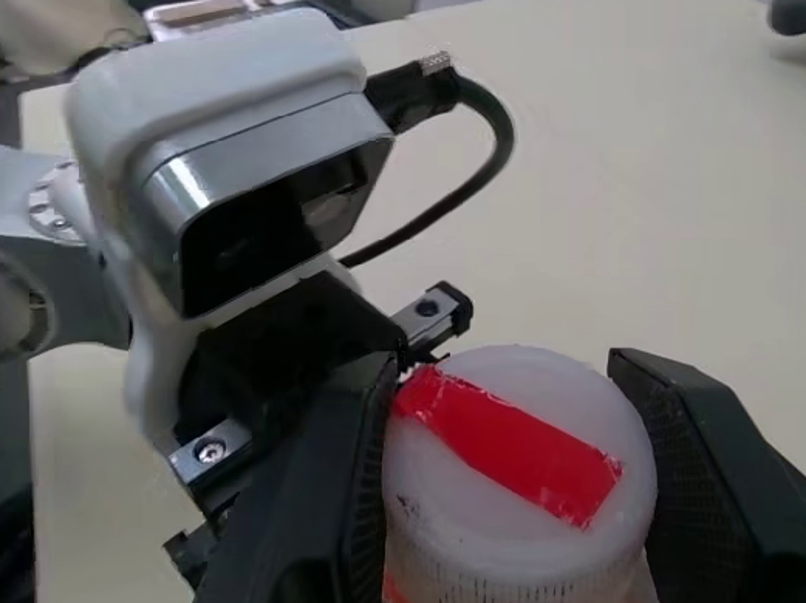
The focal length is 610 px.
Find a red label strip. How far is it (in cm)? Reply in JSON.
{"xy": [559, 472], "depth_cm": 7.5}
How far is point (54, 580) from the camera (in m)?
0.249
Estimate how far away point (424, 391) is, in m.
0.085
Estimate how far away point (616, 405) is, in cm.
8.2
